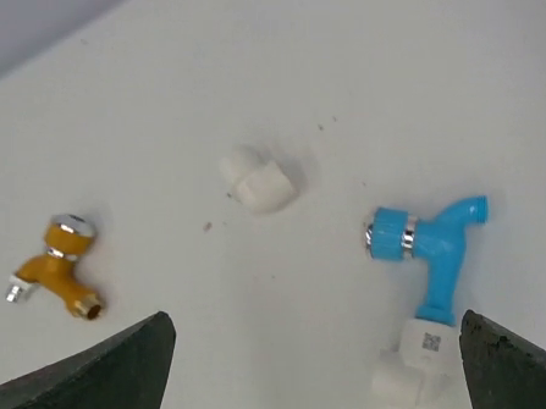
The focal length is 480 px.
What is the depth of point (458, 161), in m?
0.365
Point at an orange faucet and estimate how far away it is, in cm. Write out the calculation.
Position in the image: (70, 235)
Edge pixels: (56, 295), (74, 215)
Size in pixels = sqrt((74 - 56)^2 + (295 - 215)^2) = 82 px
Physical size: about 7.6 cm
Distance = focal length * physical size / size in pixels = 480 * 7.6 / 82 = 44.5 cm
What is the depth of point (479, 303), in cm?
33.5
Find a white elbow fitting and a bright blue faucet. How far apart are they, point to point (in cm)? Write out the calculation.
White elbow fitting: at (260, 186), depth: about 38.1 cm
Bright blue faucet: at (398, 236), depth: about 33.0 cm
Offset across the image: about 11.1 cm
Depth offset = 38.1 - 33.0 = 5.1 cm
Distance = sqrt(offset across the image^2 + depth offset^2) = sqrt(11.1^2 + 5.1^2) = 12.2 cm
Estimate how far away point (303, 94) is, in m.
0.425
